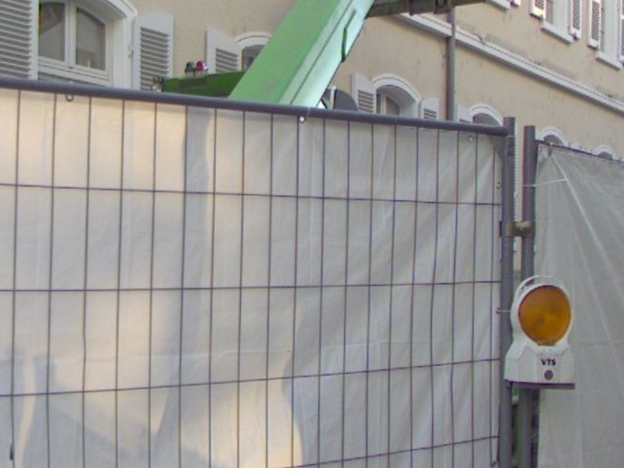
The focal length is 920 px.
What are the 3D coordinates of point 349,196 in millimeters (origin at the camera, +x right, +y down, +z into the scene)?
(103, -114, 2968)

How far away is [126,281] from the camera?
2460 mm

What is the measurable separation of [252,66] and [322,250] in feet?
8.23

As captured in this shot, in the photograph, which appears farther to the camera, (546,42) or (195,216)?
(546,42)

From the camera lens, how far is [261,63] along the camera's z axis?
17.2 ft

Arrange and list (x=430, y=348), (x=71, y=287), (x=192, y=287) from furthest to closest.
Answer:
1. (x=430, y=348)
2. (x=192, y=287)
3. (x=71, y=287)

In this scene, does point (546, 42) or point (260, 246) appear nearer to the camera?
point (260, 246)

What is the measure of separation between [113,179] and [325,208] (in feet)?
2.38

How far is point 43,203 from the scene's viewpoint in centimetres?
232

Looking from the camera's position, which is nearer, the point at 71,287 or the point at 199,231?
the point at 71,287

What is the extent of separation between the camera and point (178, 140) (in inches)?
102

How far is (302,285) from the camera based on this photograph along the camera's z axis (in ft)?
9.35

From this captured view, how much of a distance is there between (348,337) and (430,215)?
0.51m

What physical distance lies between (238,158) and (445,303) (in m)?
0.98

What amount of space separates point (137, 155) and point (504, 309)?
1.55 meters

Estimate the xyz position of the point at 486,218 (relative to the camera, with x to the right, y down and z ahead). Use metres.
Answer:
(0.58, -0.05, 3.42)

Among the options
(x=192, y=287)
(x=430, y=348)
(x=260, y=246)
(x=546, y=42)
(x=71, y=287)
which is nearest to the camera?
(x=71, y=287)

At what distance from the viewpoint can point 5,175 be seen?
7.42 feet

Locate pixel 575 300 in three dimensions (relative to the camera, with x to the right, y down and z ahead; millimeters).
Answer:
(937, 239, 3683)

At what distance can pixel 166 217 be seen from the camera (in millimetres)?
2543

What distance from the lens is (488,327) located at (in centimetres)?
344

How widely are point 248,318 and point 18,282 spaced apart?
2.38 ft

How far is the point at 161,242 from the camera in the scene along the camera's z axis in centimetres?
254
